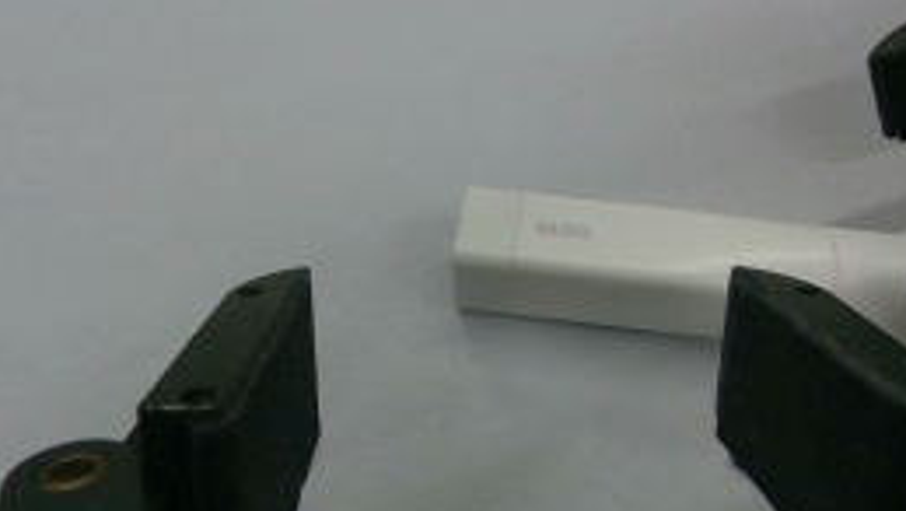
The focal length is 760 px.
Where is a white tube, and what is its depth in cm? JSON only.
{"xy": [557, 260], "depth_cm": 14.6}
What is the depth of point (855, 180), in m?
0.18
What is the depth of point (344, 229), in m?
0.18
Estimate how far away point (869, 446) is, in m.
0.07
